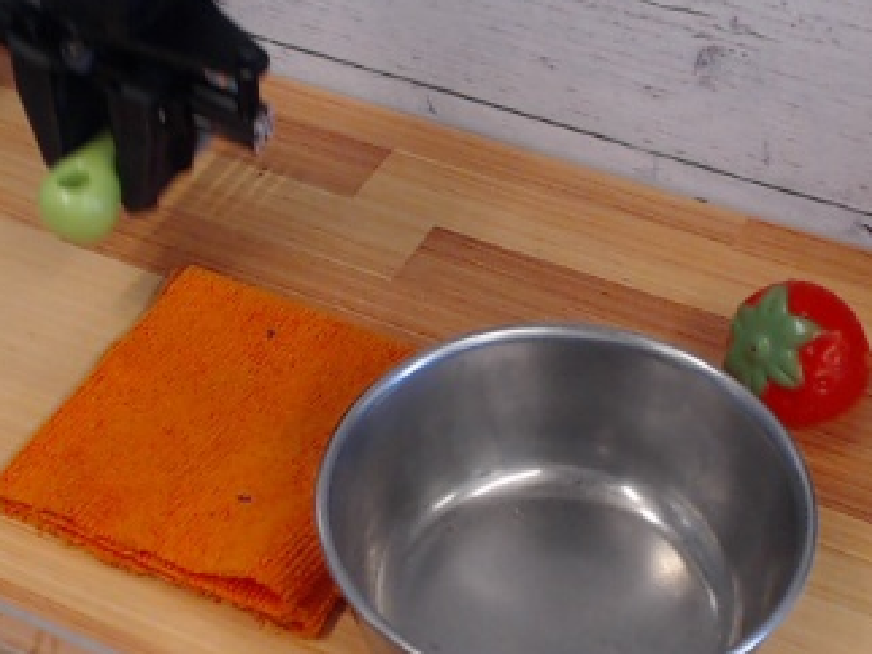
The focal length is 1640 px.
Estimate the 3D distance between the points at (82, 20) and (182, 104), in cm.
3.5
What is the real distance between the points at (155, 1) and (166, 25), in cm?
0.9
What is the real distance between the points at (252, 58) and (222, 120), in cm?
2.4
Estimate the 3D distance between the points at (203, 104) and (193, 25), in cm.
2.2
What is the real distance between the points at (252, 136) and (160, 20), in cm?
4.0
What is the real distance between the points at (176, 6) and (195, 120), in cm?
3.2
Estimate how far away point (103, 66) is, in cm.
46.5
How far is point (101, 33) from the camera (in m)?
0.445
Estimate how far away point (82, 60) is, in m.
0.468
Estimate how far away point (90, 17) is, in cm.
44.4
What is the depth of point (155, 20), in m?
0.449
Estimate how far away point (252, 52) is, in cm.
44.3
